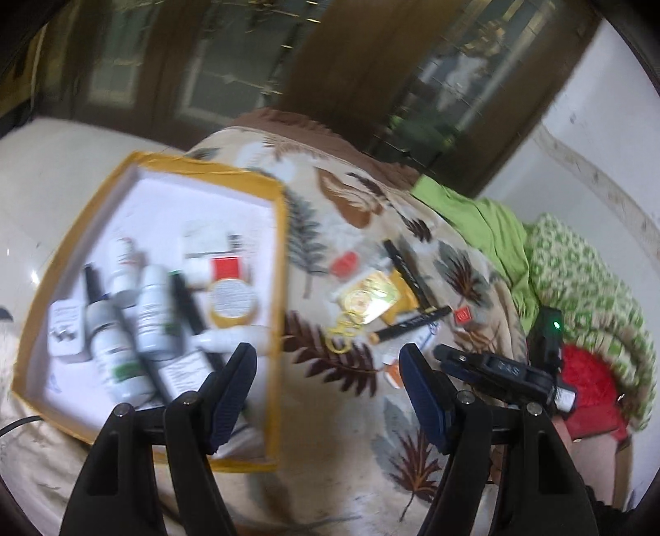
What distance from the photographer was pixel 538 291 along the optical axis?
465 millimetres

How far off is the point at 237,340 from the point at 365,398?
147mm

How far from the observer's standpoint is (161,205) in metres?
0.256

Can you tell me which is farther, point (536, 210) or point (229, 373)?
point (536, 210)

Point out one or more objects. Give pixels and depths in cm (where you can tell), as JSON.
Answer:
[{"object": "yellow-rimmed white tray", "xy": [278, 247], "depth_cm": 27.0}, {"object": "gold packet", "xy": [371, 297], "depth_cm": 29.0}, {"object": "round tin", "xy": [232, 297], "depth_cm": 20.6}, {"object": "green patterned cushion", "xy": [585, 280]}]

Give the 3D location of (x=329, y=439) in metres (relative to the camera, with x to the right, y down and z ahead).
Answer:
(0.002, 0.152, 0.205)

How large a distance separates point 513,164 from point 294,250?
1154mm

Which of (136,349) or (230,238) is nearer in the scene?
(136,349)

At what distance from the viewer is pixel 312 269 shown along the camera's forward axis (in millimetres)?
317

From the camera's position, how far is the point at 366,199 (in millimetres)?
425

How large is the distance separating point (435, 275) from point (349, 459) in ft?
1.151

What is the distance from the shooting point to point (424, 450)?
239mm

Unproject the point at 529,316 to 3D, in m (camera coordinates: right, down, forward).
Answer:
(0.478, 0.090, 0.458)

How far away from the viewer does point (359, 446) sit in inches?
8.31

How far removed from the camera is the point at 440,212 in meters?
0.529

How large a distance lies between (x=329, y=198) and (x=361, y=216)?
62 millimetres

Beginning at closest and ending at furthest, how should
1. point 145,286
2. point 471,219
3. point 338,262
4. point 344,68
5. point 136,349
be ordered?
1. point 136,349
2. point 145,286
3. point 338,262
4. point 471,219
5. point 344,68

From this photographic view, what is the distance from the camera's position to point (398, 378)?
274 mm
